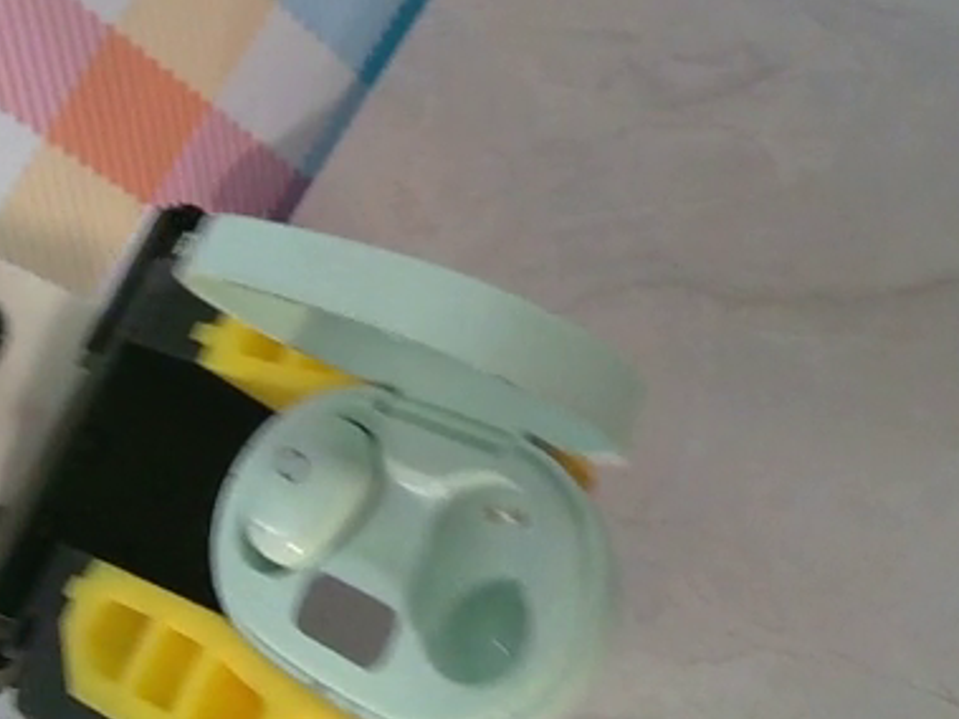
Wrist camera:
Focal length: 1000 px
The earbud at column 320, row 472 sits 13.2 cm from the camera.
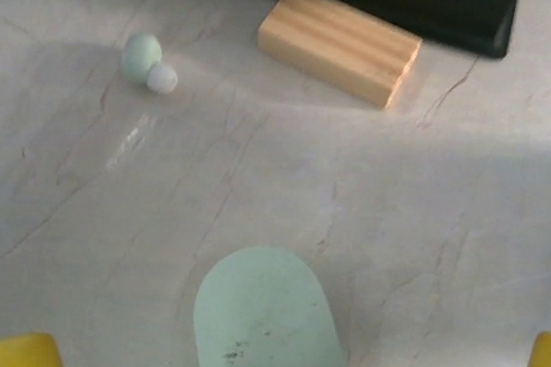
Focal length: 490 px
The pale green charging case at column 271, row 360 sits 13.7 cm from the camera.
